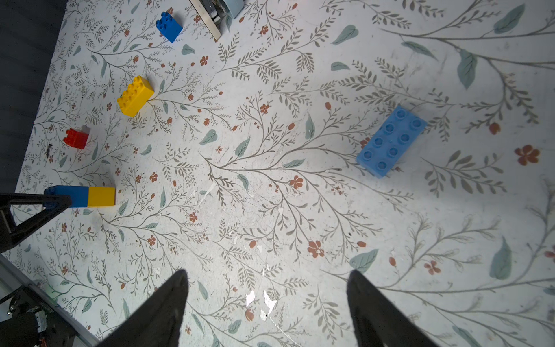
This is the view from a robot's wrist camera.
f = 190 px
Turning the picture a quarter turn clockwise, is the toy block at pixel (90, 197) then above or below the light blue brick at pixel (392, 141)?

Above

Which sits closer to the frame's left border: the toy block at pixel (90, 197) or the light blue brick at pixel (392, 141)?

The toy block

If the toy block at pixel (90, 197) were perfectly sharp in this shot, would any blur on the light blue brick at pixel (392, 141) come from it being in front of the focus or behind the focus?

In front of the focus

